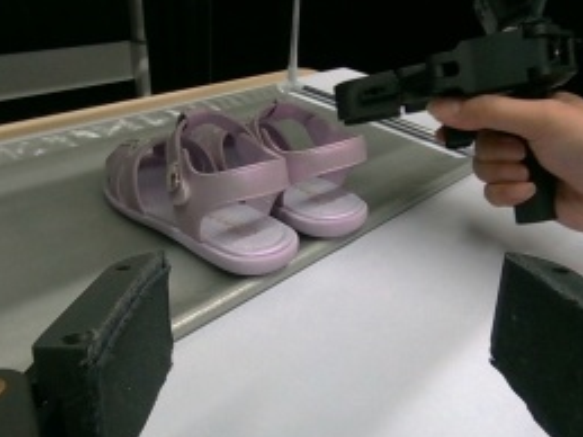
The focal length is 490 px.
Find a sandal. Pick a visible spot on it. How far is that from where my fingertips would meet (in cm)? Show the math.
Where the fingertips would meet: pixel (331, 282), depth ≈ 11.4 cm
Sandal: pixel (196, 183), depth ≈ 25.9 cm
Ahead = object depth - fingertip depth = 25.9 - 11.4 = 14.5 cm
Right of the fingertips ≈ -5.9 cm
Down from the fingertips ≈ -4.3 cm
Distance = sqrt(ahead^2 + right^2 + down^2) = sqrt(14.5^2 + (-5.9)^2 + (-4.3)^2) = 16.2 cm
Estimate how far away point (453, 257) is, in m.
0.323
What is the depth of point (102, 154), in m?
0.405
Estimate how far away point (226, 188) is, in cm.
25.5
